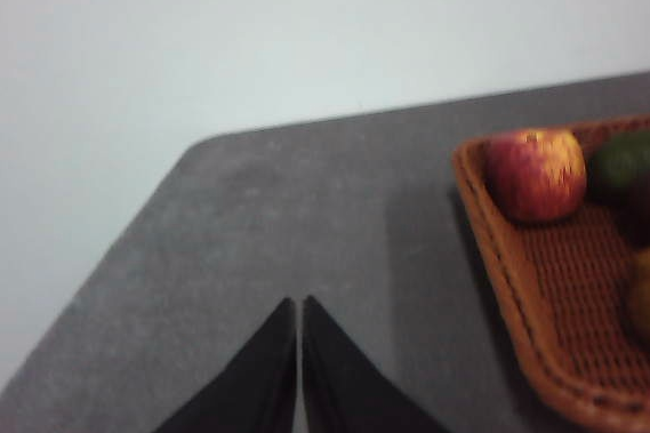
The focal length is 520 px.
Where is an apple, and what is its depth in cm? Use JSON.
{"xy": [534, 165], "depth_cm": 37.6}
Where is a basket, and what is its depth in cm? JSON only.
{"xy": [559, 275], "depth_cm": 35.3}
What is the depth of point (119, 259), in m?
0.510
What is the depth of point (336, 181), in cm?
57.4
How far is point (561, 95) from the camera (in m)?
0.662
